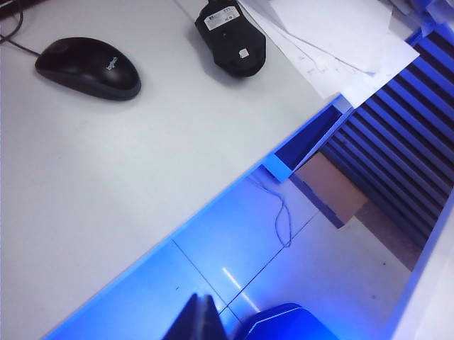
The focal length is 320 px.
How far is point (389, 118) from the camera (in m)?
1.056
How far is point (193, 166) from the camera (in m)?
0.350
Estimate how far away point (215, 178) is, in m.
0.350
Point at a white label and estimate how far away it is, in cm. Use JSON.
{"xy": [223, 13], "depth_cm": 40.8}
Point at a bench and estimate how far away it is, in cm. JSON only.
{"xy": [128, 205], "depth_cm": 31.4}
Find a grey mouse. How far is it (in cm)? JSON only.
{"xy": [89, 65], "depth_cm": 33.6}
